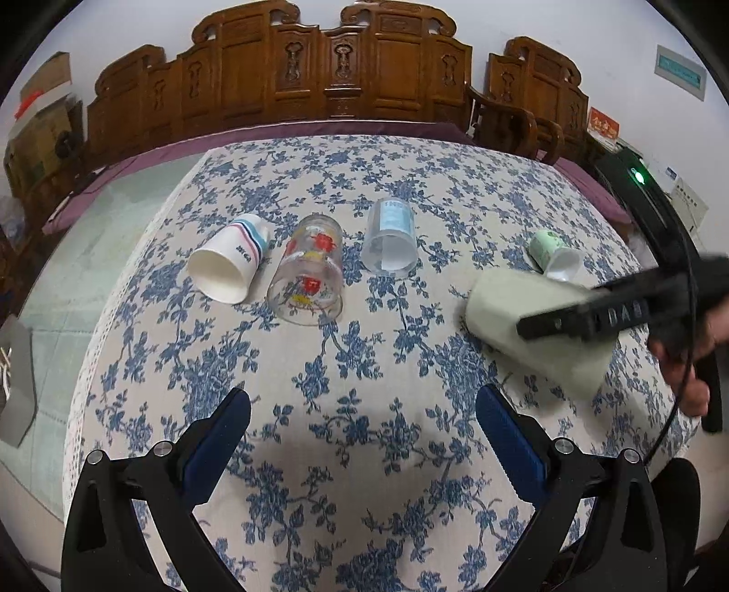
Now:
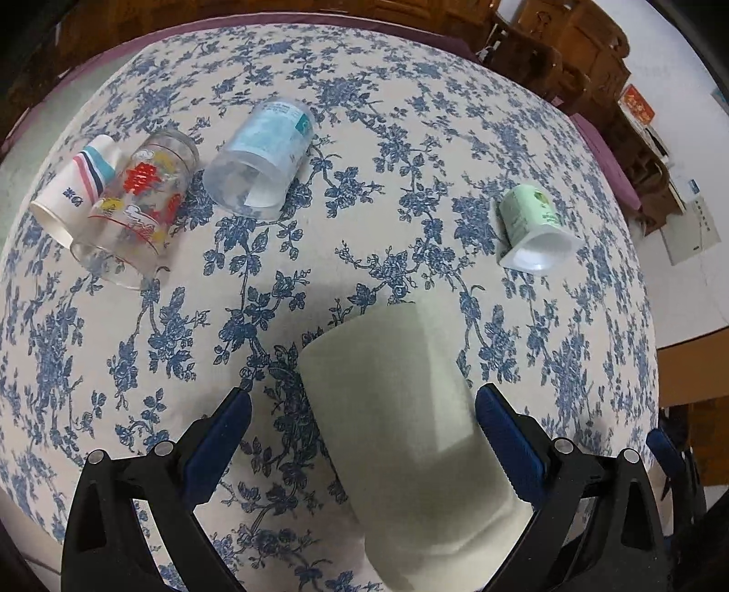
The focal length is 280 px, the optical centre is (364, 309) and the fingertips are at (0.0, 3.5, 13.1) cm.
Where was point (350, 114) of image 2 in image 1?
[420, 207]
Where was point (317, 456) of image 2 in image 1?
[477, 409]
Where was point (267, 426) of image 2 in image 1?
[442, 397]
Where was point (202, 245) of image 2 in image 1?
[362, 294]
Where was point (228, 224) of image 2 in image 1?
[375, 281]
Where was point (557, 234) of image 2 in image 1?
[569, 252]
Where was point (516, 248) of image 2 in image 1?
[546, 271]
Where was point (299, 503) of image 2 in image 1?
[472, 450]
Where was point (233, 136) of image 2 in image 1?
[375, 222]
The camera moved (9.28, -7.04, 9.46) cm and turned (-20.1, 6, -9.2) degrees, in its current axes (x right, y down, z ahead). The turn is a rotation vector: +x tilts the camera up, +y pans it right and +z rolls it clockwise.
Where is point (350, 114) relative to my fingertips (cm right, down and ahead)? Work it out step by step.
In image 1: (420, 207)
Lens distortion: too large to triangulate
Depth ≈ 23.3 cm
Right of the camera ≈ -1.4 cm
Down from the camera ≈ -19.7 cm
From the fingertips = (right, down, depth) − fingertips = (-1.4, -19.7, 23.3) − (0.0, 3.5, 13.1) = (-1.4, -23.2, 10.2) cm
Between the fingers? no
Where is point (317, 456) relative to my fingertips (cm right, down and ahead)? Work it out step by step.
In image 1: (477, 409)
Lens distortion: large, but it has little effect on this depth
Without the rotation = (477, 409) rotated by (20.1, -6, 9.2) degrees = (430, 318)
Shift in y = 318 − 456 = -138 px
Pixels from centre = 318 − 309 = 9 px
Depth = (focal length × move down − pixels from centre × move ahead) ÷ shift = (280 × (-7.04) − 9 × 9.46) ÷ (-138) = (-1971.2 − 85.14) ÷ (-138) = -2056.34 ÷ (-138) = 14.9 cm
Right of the camera ≈ -2.8 cm
Down from the camera ≈ 8.7 cm
From the fingertips = (right, down, depth) − fingertips = (-2.8, 8.7, 14.9) − (0.0, 3.5, 13.1) = (-2.8, 5.2, 1.8) cm
Between the fingers? no
